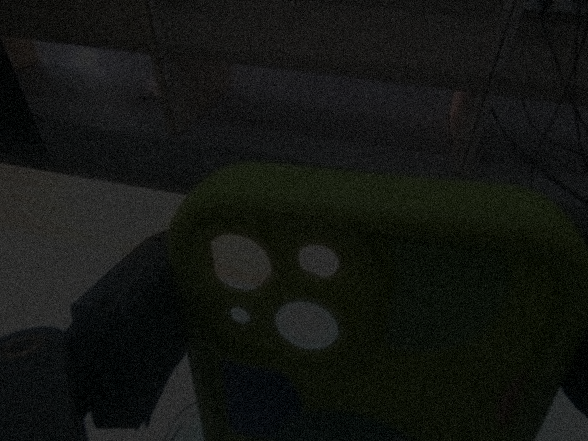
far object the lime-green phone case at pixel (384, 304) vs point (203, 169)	Point (203, 169).
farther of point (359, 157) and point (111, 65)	Point (111, 65).
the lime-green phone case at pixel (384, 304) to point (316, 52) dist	4.7 ft.
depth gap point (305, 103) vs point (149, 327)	6.2 ft.
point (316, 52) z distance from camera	4.5 ft.
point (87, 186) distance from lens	1.2 ft.
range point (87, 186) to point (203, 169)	4.1 ft.
